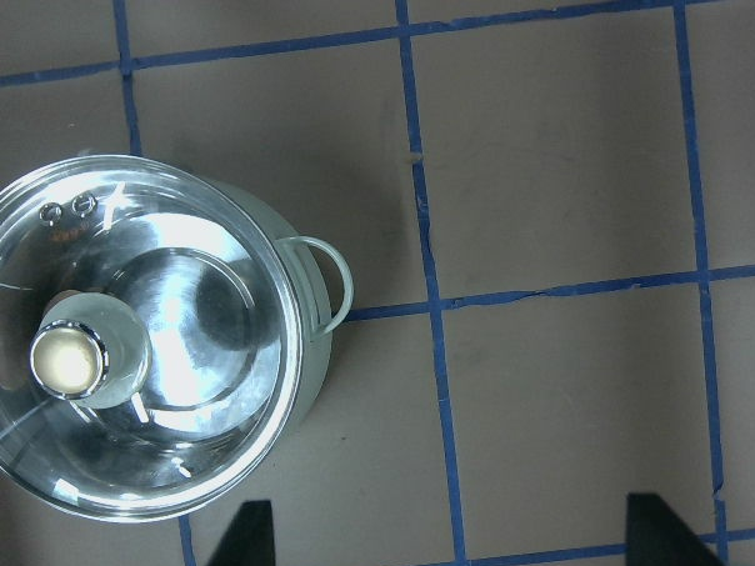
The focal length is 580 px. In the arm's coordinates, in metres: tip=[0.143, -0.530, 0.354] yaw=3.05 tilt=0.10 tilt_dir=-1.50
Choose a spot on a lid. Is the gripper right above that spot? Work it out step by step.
Lid: at (131, 230)
Spot straight below the gripper: (424, 366)
Error right in the image ≈ -0.225 m
Error up in the image ≈ 0.115 m
Image right, in the arm's axes = (cos(yaw), sin(yaw)) = (cos(3.05), sin(3.05)) = (-0.996, 0.091)
Image up, in the arm's axes = (-sin(yaw), cos(yaw)) = (-0.091, -0.996)
Move = error right × image right + error up × image up = -0.225 × (-0.996, 0.091) + 0.115 × (-0.091, -0.996) = (0.214, -0.135) m
Goal = tip + move = (0.143, -0.530) + (0.214, -0.135) = (0.357, -0.665) m
Distance to move = √(0.214² + (-0.135)²) = 0.253 m
Lined up (within 0.02 m)? 0.253 ≥ 0.02, so no
